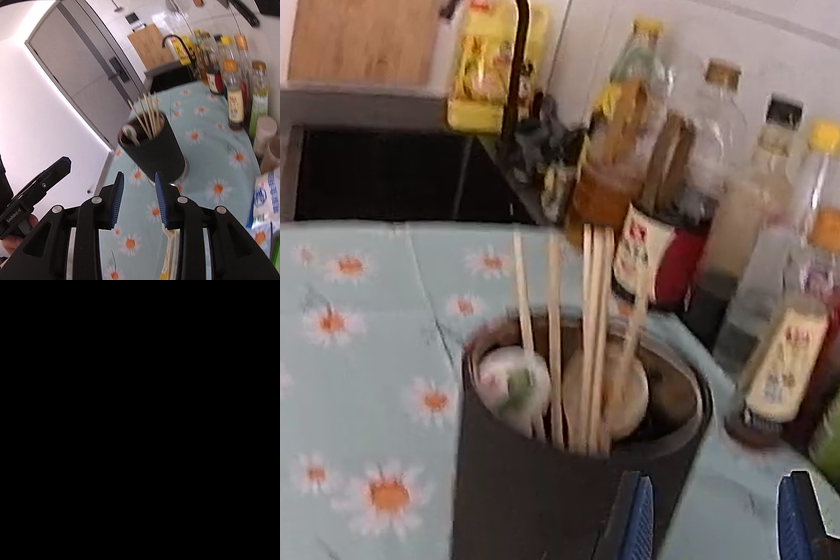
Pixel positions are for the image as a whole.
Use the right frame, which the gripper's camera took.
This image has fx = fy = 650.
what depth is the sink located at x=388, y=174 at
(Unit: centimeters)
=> Roughly 110.9 cm from the viewpoint.
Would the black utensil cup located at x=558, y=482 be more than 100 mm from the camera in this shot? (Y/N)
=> Y
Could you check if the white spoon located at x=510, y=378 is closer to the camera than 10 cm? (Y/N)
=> N
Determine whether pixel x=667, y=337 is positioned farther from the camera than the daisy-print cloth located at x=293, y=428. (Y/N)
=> Y
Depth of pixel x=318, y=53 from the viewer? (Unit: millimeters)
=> Pixel x=318, y=53 sits about 1029 mm away.
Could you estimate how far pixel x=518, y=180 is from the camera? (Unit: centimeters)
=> 95.5 cm from the camera.
